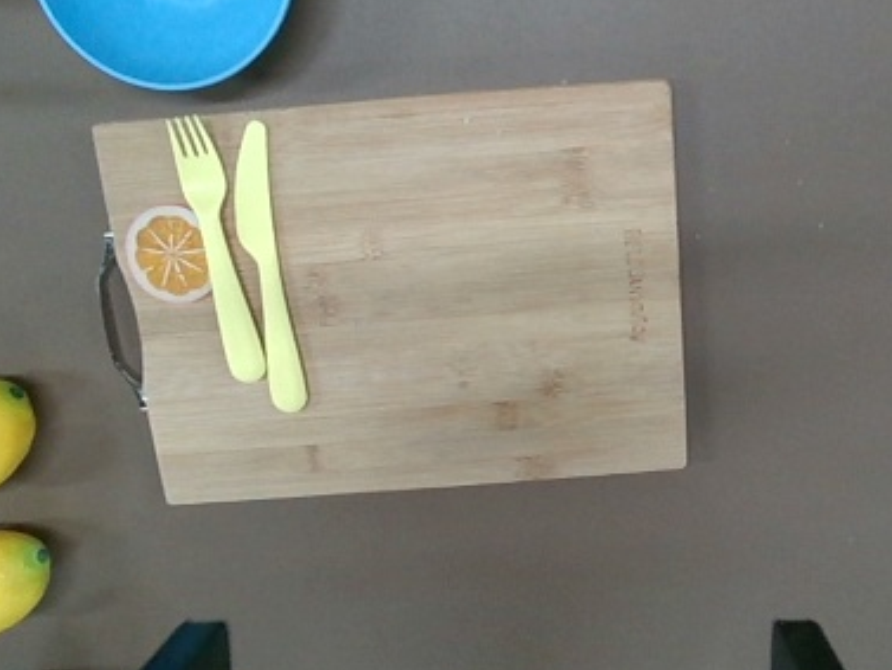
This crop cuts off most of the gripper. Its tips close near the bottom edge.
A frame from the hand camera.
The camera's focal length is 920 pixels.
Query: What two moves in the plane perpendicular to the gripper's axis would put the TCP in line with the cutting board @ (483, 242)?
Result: left by 3.6 centimeters, up by 6.0 centimeters
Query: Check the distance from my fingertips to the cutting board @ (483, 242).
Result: 38.6 centimeters
